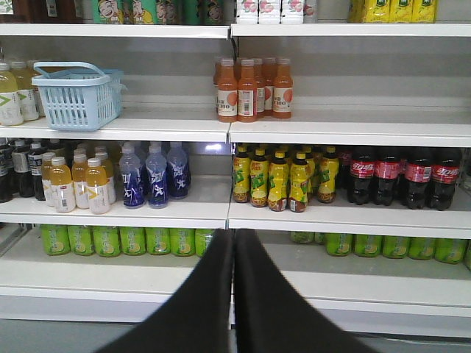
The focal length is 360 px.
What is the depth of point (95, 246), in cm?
144.8
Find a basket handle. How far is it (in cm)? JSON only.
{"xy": [41, 64], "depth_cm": 101.2}
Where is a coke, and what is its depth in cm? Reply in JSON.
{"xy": [388, 165], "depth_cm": 122.2}
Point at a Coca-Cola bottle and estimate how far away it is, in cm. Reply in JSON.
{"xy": [363, 158], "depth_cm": 123.4}
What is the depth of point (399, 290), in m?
1.242
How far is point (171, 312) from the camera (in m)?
0.071
